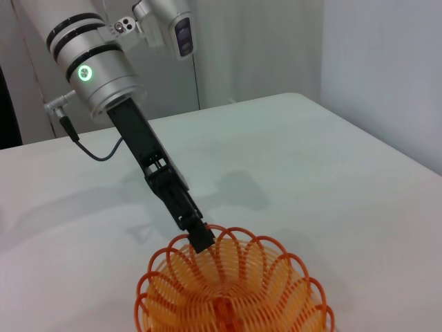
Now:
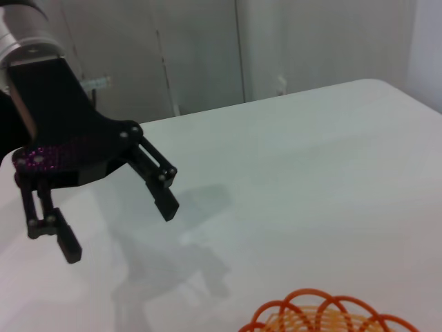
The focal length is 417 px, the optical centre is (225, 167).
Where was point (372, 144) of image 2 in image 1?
[285, 141]
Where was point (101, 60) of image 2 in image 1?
[60, 86]
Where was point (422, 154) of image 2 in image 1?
[322, 147]
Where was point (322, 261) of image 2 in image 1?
[235, 223]
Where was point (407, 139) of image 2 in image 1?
[313, 137]
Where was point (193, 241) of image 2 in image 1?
[136, 215]
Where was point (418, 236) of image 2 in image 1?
[309, 203]
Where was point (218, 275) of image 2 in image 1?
[154, 236]
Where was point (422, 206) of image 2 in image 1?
[316, 183]
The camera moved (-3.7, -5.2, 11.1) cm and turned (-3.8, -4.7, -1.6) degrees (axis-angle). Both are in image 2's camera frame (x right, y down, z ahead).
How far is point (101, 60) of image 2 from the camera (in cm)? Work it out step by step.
Same point in image 1: (60, 86)
Lens distortion: small
Corrected for the turn = (60, 86) rotated by (3.8, 4.7, 1.6) degrees = (99, 56)
Parallax in y = 56 - 60 = -4 px, too small to triangulate
Estimated depth: about 179.5 cm
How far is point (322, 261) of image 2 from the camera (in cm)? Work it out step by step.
Same point in image 1: (235, 223)
Lens distortion: small
Corrected for the turn = (235, 223) rotated by (3.8, 4.7, 1.6) degrees = (268, 196)
Parallax in y = 196 - 261 = -65 px
Pixels from centre = 196 - 167 = 29 px
Depth = (focal length * move down - pixels from centre * move ahead) / parallax = (417 * (-5.2) - 29 * 11.1) / (-65) = (-2168.4 - 321.9) / (-65) = -2490.3 / (-65) = 38.3 cm
